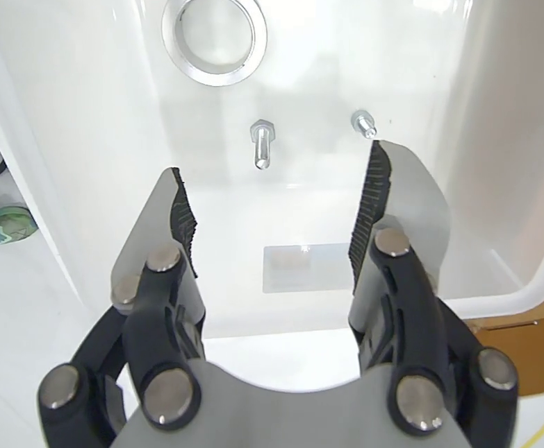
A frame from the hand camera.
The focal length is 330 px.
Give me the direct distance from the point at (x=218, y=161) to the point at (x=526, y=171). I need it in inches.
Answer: 6.5 inches
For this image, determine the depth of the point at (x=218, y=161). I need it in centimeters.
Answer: 20.8 centimeters
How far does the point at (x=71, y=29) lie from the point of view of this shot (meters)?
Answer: 0.159 meters
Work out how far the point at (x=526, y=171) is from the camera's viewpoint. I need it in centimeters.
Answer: 13.5 centimeters
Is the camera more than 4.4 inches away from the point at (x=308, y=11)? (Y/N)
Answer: Y
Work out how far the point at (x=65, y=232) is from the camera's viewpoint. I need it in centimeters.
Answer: 24.2 centimeters
